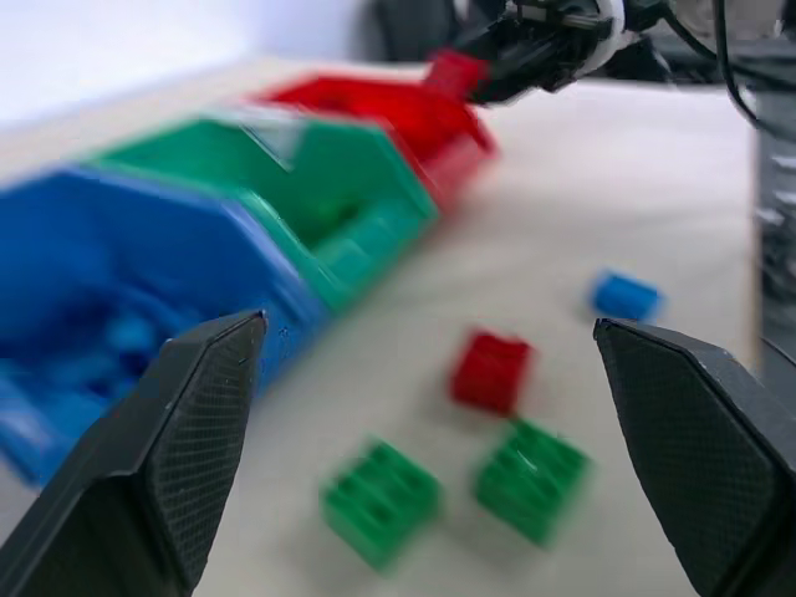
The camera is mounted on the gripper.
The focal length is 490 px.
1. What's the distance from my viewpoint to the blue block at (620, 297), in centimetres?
Roughly 27.1 centimetres from the viewpoint.
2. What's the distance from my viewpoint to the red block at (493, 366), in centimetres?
Roughly 22.3 centimetres from the viewpoint.
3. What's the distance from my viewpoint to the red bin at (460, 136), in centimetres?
Roughly 39.5 centimetres from the viewpoint.
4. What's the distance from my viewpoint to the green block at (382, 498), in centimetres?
Roughly 17.1 centimetres from the viewpoint.
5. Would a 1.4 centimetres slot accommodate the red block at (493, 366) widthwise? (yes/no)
No
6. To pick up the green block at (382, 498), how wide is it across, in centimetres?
I'd say 3.7 centimetres.
